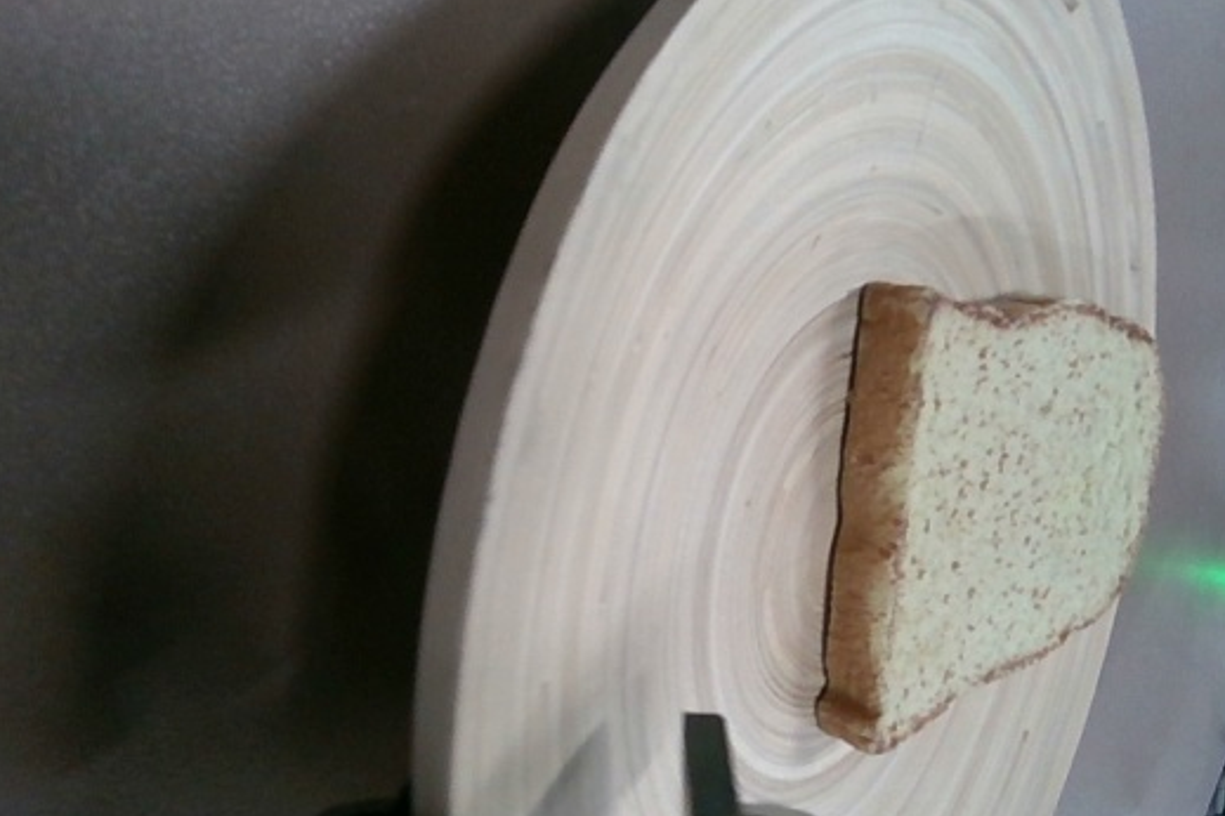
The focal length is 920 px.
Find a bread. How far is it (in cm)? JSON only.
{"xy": [1001, 430], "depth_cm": 24.1}
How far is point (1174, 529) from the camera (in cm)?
61.1
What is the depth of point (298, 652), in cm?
14.2
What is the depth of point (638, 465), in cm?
15.8
